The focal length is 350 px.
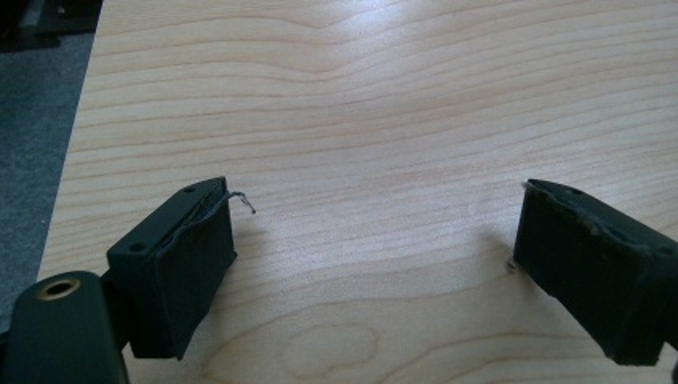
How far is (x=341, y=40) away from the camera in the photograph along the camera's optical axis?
0.539ft

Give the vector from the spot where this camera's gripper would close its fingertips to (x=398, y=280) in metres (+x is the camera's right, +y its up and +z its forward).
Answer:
(0.011, -0.023, 0.004)

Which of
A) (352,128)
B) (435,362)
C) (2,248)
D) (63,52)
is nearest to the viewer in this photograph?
(435,362)

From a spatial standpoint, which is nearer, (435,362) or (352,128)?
(435,362)

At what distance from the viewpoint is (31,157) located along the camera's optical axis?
3.252 ft

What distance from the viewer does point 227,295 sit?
11.6cm

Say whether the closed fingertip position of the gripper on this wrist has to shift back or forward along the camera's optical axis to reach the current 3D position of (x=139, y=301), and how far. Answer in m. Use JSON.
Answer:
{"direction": "back", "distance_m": 0.048}

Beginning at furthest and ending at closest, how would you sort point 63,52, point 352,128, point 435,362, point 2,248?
1. point 63,52
2. point 2,248
3. point 352,128
4. point 435,362

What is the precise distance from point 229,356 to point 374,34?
0.488 feet

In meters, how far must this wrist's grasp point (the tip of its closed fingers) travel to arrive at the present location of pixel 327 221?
0.020

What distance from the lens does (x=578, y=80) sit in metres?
0.154

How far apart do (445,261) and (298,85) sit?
9.6 centimetres

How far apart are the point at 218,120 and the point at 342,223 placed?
0.069 metres

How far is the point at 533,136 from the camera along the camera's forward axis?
0.142m

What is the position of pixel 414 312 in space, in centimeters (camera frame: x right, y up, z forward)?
(2.5, -3.9, 11.4)

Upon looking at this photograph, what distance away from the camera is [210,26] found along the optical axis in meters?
0.169

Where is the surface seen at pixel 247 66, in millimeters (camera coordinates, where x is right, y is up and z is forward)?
(-42, 58, 158)

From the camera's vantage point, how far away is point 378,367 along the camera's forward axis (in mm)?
107

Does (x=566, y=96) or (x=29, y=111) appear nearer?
(x=566, y=96)

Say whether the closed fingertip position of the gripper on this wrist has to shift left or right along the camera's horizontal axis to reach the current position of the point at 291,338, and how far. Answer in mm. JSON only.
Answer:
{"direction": "left", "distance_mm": 25}

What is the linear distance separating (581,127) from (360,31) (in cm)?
10.6

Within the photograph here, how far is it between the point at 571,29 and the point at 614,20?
2.3 centimetres

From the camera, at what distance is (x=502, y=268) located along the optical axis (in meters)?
0.119

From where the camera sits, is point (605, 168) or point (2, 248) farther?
point (2, 248)

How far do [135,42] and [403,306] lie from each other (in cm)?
17.0

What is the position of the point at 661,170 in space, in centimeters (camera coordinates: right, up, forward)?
(12.5, 0.9, 13.4)

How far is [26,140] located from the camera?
3.335 feet
